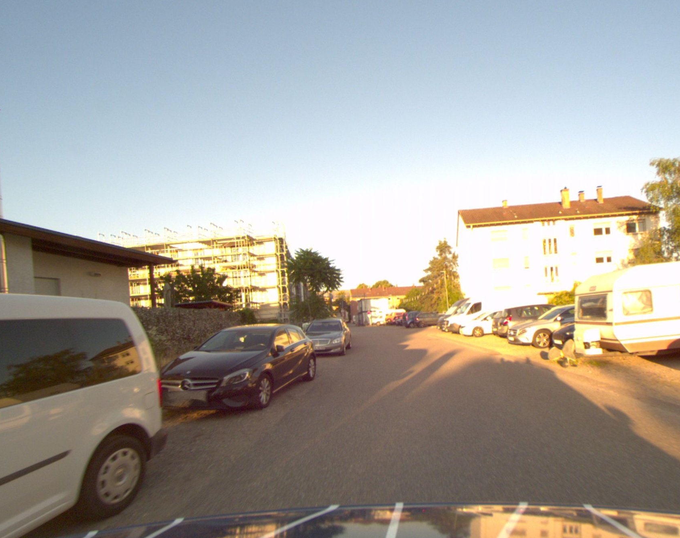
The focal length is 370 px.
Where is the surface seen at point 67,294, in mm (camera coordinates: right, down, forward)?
(-7536, 846, 11834)

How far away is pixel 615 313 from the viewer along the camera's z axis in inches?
292

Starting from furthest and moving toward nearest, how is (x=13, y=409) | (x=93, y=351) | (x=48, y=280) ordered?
(x=48, y=280) > (x=93, y=351) > (x=13, y=409)

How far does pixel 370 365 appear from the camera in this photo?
1190 cm

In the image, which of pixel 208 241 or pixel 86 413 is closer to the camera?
pixel 86 413

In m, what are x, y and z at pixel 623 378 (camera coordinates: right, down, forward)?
(6.32, 2.39, 7.01)

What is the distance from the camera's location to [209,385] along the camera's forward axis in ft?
21.6

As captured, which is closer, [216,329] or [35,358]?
[35,358]

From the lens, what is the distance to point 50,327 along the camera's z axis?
10.2 feet

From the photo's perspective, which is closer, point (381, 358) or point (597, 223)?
point (381, 358)

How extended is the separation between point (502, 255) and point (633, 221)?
12.8 m

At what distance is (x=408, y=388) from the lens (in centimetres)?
786

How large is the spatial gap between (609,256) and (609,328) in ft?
115

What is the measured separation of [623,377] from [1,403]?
381 inches

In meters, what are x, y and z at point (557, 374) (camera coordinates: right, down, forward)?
(5.40, 2.56, 8.07)

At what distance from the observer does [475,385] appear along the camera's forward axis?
7.63 m

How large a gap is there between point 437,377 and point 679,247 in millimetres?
28861

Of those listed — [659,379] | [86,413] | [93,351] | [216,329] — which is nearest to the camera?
[86,413]

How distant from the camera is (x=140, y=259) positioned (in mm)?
12446

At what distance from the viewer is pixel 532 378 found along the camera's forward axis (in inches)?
315

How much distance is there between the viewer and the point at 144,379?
368cm

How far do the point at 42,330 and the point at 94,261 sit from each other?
1072 centimetres

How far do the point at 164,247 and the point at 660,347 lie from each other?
54.0 m
